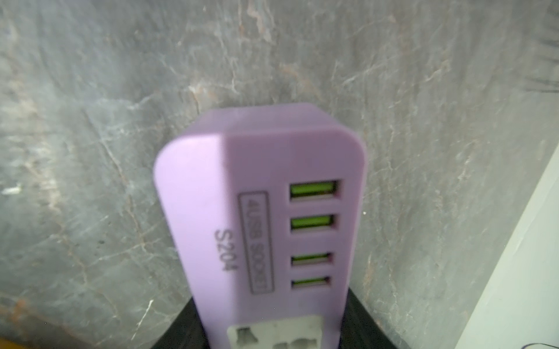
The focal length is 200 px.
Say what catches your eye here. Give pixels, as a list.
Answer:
- purple plug adapter (262,211)

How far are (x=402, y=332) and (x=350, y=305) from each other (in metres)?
0.276

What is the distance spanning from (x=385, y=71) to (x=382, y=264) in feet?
0.494

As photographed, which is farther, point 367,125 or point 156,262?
point 367,125

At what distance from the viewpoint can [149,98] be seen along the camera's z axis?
0.233ft

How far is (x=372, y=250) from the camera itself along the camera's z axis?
16.1 cm

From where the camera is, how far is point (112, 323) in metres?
0.092

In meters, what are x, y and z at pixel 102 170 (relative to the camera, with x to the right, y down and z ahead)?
(-0.063, -0.001, 0.072)

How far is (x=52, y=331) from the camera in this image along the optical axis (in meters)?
0.083

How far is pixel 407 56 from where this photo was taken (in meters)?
0.112

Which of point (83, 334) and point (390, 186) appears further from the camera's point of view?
point (390, 186)

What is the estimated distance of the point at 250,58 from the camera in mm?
80

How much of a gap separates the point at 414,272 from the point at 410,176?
0.396ft

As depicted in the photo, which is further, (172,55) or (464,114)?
(464,114)

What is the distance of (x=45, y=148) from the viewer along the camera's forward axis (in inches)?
2.53

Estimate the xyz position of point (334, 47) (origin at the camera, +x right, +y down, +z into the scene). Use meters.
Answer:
(0.029, -0.056, 0.093)

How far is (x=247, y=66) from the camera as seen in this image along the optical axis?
0.081 meters

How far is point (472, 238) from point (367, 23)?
0.964 feet
